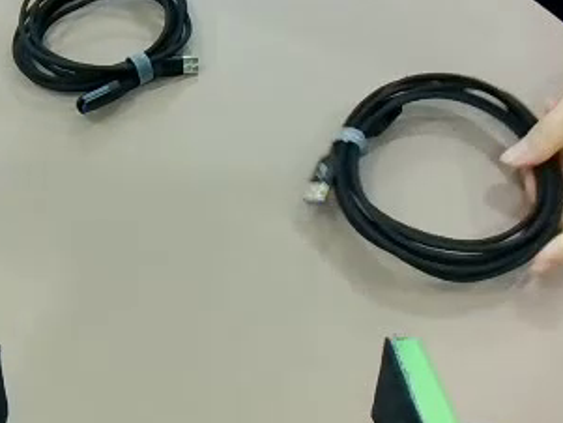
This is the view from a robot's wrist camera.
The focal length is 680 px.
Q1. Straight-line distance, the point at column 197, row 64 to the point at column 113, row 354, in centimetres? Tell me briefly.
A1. 22.2 cm or so.

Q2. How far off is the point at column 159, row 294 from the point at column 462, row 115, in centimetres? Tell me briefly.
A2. About 24.3 cm.

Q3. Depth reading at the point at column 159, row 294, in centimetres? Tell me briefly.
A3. Roughly 37.0 cm from the viewpoint.

